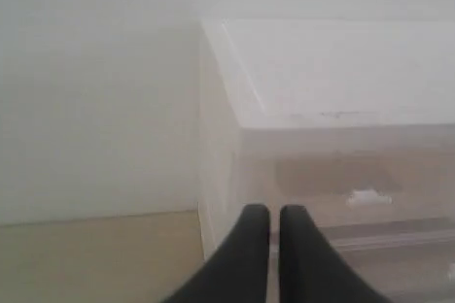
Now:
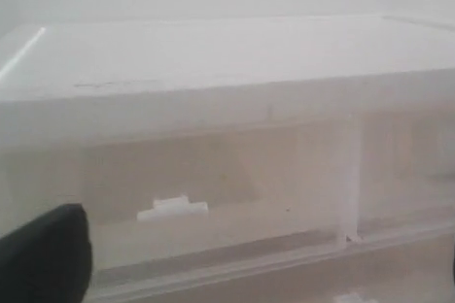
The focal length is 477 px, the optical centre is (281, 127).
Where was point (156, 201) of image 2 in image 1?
[354, 192]
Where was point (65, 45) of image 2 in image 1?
[262, 53]
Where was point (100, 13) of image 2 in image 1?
[265, 14]
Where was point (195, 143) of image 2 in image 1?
[388, 156]
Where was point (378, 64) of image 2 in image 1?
out of view
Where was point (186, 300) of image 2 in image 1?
[358, 255]
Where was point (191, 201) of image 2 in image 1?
[379, 194]
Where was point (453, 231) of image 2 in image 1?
out of view
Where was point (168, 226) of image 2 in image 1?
[359, 207]
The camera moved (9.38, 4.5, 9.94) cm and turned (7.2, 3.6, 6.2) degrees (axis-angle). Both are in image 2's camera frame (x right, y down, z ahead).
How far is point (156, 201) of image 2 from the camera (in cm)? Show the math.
In image 1: (354, 192)
Lens distortion: small
Without the rotation = (354, 192) rotated by (-7.2, -3.6, -6.2) degrees = (335, 247)
Parallax in x = 335 − 156 = 179 px
Pixels from centre = 335 − 281 = 54 px
Depth = (focal length × move right − pixels from centre × move ahead) ÷ parallax = (477 × 9.38 − 54 × 9.94) ÷ 179 = (4474.26 − 536.76) ÷ 179 = 3937.5 ÷ 179 = 22.0 cm
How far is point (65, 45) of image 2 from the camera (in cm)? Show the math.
In image 1: (262, 53)
Lens distortion: small
Without the rotation = (262, 53) rotated by (-7.2, -3.6, -6.2) degrees = (228, 117)
Parallax in x = 228 − 65 = 163 px
Pixels from centre = 228 − 281 = -53 px
Depth = (focal length × move right − pixels from centre × move ahead) ÷ parallax = (477 × 9.38 − (-53) × 9.94) ÷ 163 = (4474.26 − (-526.82)) ÷ 163 = 5001.08 ÷ 163 = 30.7 cm
